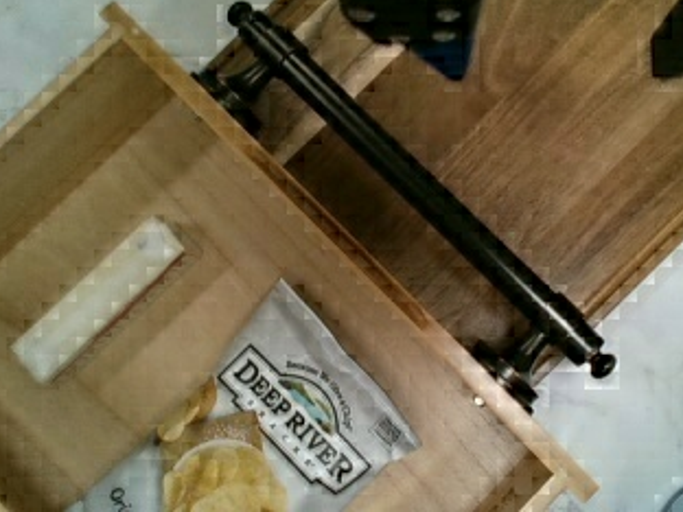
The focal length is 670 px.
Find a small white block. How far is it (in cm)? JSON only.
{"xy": [97, 300], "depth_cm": 39.6}
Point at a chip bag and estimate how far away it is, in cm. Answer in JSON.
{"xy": [270, 436], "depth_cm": 38.6}
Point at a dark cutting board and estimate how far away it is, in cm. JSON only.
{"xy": [611, 152], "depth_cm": 44.7}
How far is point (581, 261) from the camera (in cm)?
43.9
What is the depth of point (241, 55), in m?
0.457
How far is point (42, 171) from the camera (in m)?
0.412
